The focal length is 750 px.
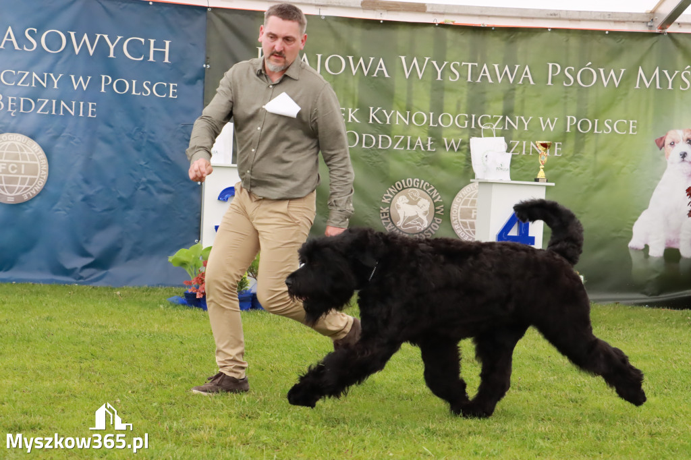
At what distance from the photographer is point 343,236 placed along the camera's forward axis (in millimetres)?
3723

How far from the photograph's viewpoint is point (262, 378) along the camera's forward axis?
15.6 feet

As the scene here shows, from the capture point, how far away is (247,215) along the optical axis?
13.9 ft

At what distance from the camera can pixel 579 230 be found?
3.99 m

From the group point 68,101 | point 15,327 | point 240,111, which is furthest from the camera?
point 68,101

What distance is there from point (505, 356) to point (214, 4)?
6041 mm

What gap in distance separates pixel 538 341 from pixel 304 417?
10.8 ft

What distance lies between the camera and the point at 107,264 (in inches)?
334

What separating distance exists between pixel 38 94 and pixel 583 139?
628 centimetres

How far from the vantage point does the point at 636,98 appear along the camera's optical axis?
899 cm

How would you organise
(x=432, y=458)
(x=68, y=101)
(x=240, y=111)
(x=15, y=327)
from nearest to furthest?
(x=432, y=458)
(x=240, y=111)
(x=15, y=327)
(x=68, y=101)

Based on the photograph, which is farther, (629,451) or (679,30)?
(679,30)

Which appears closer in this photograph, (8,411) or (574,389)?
(8,411)

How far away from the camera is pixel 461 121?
8922mm

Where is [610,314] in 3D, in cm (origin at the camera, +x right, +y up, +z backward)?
(285, -91, -808)

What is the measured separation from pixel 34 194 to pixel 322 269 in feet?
18.7

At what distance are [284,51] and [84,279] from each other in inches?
211

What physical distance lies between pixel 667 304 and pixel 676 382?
433cm

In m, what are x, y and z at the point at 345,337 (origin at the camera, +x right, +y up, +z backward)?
(0.00, -0.63, -4.38)

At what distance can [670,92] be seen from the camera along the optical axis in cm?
900

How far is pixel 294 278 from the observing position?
3.68 meters

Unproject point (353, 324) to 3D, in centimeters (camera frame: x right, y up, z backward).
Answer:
(5, -56, -444)

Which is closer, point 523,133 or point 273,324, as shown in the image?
point 273,324
